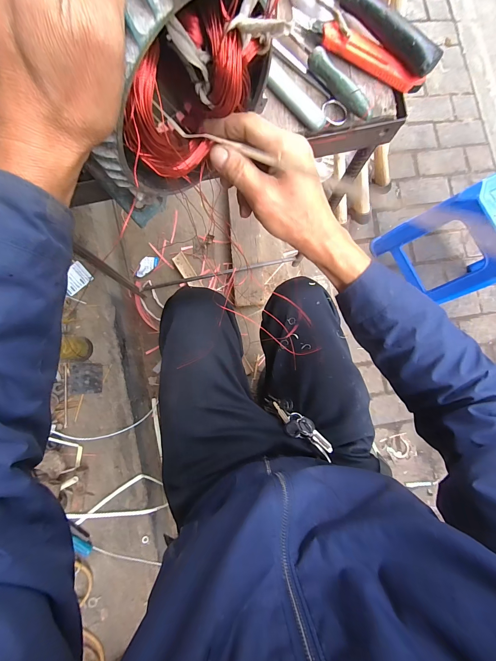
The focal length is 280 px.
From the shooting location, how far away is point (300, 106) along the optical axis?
0.346m

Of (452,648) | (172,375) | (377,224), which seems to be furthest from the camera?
(377,224)

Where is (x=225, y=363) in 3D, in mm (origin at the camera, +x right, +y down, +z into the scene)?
(-41, 60, 515)

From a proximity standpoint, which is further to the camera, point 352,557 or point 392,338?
point 392,338

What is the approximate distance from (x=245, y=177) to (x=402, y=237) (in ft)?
3.386

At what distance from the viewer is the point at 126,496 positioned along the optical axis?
2.395 ft

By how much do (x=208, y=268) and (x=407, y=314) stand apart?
76.5 centimetres

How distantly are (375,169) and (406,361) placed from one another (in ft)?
3.604

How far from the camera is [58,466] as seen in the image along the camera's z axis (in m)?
0.663

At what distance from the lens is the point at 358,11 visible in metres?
0.338

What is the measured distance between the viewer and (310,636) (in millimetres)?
201

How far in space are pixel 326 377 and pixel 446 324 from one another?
26.5 cm

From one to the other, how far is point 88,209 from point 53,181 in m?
0.690

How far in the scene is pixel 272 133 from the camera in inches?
9.40

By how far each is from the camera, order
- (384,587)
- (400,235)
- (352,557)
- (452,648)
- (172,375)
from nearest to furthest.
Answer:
(452,648), (384,587), (352,557), (172,375), (400,235)

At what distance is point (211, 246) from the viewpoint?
95.6 cm

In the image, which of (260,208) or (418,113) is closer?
(260,208)

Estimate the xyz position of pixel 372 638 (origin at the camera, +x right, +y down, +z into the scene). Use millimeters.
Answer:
(80, 198, 183)

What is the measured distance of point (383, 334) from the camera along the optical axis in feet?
0.953

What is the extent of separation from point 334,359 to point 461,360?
0.259 m

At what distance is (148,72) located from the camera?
0.198m

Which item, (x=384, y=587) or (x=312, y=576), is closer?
(x=384, y=587)

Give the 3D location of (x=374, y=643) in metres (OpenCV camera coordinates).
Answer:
(0.080, 0.199, 0.180)
